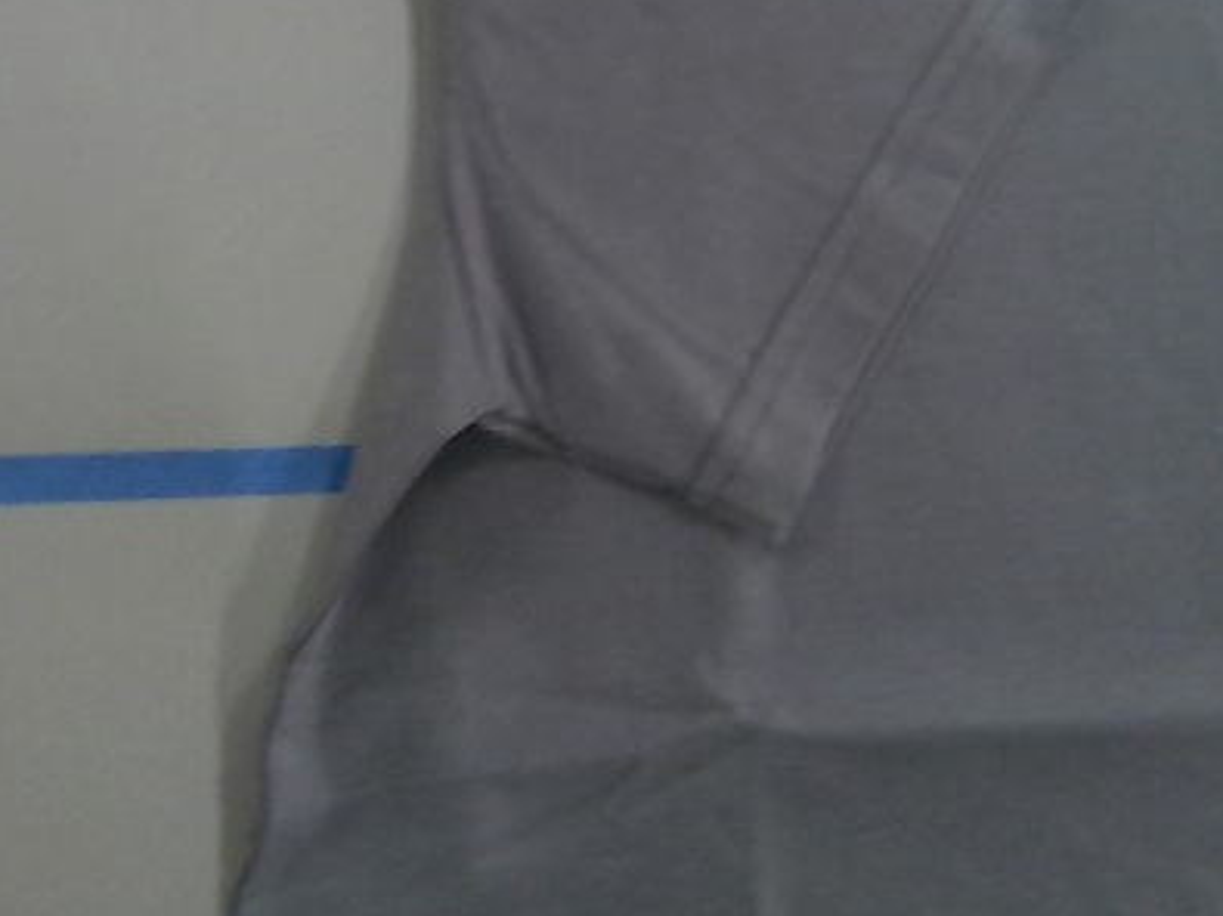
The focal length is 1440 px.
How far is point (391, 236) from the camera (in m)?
0.32
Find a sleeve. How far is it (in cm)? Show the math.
Location: (741, 51)
Opposite edges: (433, 18), (1061, 43)
Apparent span = sqrt((1061 - 433)^2 + (43 - 18)^2) = 628 px
Actual span: about 15.6 cm
Depth = focal length * actual span / apparent span = 1440 * 15.6 / 628 = 35.8 cm
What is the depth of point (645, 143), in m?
0.33
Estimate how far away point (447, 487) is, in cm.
30.6
